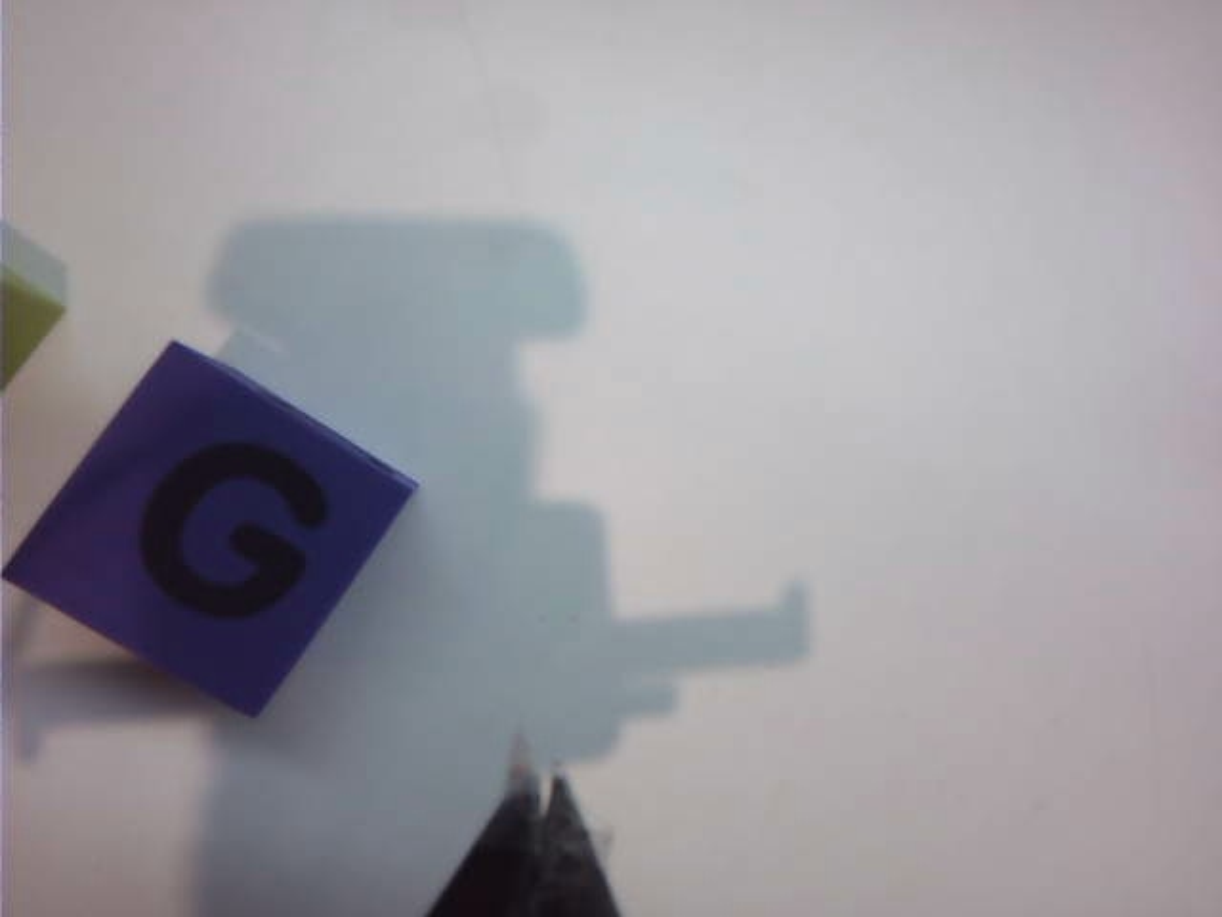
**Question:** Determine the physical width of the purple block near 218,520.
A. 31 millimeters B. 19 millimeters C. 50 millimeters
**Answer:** C. 50 millimeters

